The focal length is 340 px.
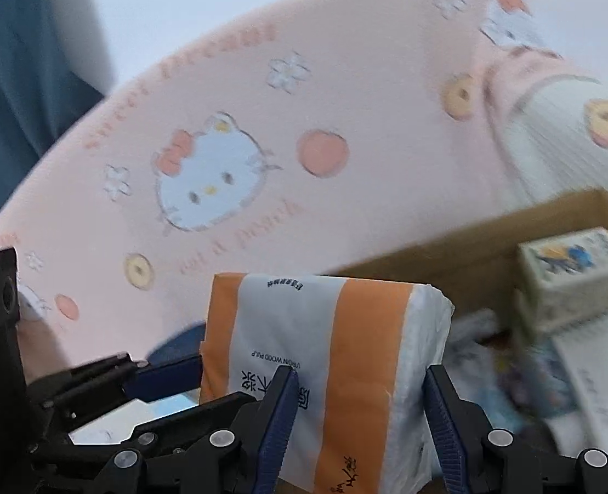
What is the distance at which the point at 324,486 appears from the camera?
0.333 feet

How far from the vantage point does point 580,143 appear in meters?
0.229

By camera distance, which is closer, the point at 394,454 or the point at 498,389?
the point at 394,454

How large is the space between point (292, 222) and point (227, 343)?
360mm

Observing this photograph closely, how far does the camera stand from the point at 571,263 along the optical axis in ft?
0.655

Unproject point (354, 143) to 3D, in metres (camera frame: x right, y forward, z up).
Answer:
(0.069, 0.469, 0.150)

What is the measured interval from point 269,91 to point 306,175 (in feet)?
0.455

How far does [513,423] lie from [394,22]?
1.778ft

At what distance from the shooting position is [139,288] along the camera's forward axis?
53.3cm

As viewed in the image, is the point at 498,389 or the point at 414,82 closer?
the point at 498,389

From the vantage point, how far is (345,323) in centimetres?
11.0

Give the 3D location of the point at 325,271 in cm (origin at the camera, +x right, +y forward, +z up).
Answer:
(3.2, 48.8, -3.6)

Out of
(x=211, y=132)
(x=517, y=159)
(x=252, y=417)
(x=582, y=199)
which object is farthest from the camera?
(x=211, y=132)

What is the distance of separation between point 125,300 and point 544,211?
0.623 m

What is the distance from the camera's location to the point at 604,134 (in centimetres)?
19.8

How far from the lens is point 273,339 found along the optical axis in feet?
0.417

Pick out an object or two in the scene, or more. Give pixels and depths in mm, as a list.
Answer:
- tissue pack (325, 380): 110 mm

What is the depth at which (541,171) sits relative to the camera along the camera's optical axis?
0.990 feet
